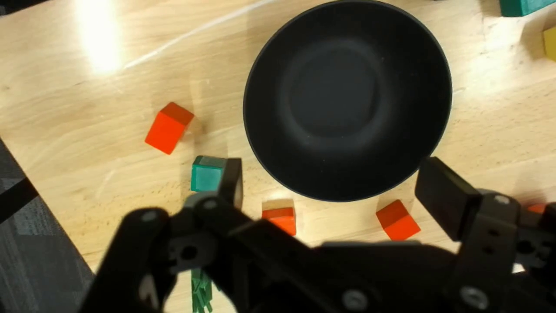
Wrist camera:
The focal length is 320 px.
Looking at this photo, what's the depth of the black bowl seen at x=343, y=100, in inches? 12.5in
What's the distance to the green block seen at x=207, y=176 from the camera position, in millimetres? 330mm
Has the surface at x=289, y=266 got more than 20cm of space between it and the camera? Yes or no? no
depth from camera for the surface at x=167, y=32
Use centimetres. 29.9cm
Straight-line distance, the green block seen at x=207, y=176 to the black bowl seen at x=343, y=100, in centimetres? 15.9cm
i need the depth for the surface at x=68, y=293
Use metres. 1.603m
